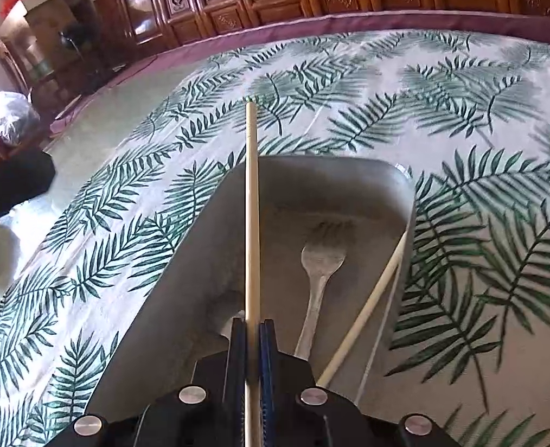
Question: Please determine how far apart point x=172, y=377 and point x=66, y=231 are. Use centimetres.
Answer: 27.8 cm

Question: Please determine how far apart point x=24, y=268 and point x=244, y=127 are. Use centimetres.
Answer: 33.0 cm

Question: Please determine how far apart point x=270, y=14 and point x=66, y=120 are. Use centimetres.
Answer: 94.9 cm

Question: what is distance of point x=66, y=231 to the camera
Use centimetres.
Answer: 35.8 cm

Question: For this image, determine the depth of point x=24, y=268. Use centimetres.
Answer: 33.7 cm

